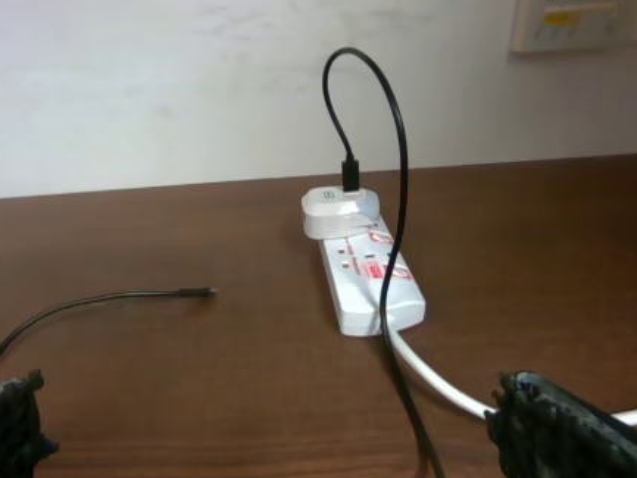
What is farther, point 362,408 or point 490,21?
point 490,21

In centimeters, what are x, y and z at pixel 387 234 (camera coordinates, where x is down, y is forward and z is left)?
(-0.4, 45.2, -6.3)

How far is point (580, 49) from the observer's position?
59.1cm

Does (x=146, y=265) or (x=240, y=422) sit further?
(x=146, y=265)

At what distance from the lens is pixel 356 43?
1.836 feet

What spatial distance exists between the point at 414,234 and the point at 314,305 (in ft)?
0.504

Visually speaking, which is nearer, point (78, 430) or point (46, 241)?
point (78, 430)

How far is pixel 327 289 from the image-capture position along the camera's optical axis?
0.416 metres

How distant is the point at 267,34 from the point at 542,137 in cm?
38.2

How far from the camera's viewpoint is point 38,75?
52.4cm

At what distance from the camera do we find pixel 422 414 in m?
0.305

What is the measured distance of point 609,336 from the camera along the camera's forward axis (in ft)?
1.207

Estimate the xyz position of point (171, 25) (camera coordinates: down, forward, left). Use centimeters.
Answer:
(-24.1, 52.0, 16.6)

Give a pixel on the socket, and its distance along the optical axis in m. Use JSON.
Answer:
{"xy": [369, 269], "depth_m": 0.392}

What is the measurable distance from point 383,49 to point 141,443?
0.485 meters

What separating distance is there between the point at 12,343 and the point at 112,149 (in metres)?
0.302

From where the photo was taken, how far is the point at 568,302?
0.402 metres

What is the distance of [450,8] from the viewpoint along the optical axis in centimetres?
55.4
